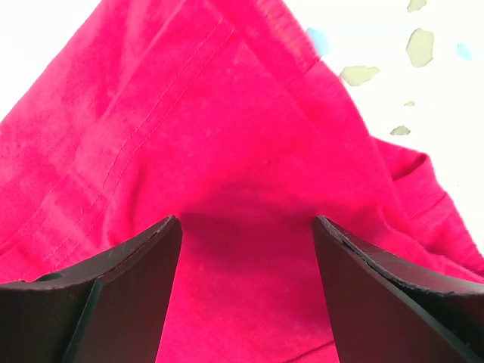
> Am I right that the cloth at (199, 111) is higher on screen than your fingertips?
yes
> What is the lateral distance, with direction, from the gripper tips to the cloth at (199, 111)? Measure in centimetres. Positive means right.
-2.2
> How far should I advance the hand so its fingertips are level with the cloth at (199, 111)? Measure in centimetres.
3.5
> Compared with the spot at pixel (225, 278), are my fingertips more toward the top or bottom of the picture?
top
